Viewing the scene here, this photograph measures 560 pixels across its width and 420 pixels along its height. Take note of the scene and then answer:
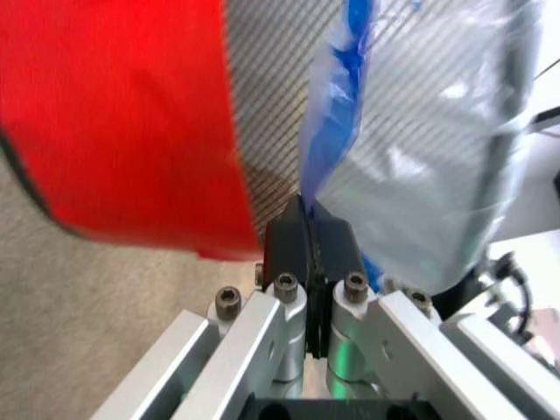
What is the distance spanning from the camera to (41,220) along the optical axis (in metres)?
0.301

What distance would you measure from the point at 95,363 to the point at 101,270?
0.261ft

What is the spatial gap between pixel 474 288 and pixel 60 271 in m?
0.397

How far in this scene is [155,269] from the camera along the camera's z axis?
417 mm

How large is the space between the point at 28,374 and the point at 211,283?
0.912ft

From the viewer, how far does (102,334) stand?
332mm

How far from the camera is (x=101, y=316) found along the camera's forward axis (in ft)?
1.099

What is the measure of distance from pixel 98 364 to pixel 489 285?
393 millimetres

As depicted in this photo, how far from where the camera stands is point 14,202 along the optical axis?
285 mm

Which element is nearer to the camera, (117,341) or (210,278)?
(117,341)

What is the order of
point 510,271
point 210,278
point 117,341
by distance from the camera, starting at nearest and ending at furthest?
point 510,271 → point 117,341 → point 210,278

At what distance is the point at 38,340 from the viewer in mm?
275

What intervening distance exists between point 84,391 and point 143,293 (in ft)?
0.356

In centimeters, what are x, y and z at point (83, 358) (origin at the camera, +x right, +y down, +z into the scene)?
(-21.4, 12.0, 30.8)

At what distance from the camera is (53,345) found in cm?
28.6

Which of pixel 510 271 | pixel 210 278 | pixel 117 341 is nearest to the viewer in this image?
pixel 510 271

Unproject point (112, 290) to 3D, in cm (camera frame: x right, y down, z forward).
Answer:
(-20.8, 7.3, 35.2)

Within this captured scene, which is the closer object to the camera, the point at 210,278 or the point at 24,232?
the point at 24,232

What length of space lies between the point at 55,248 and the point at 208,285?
245mm

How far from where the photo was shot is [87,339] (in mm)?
315

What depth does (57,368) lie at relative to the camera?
0.934 feet

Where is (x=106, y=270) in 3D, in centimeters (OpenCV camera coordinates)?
(-21.5, 5.4, 35.0)

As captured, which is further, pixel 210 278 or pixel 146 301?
pixel 210 278
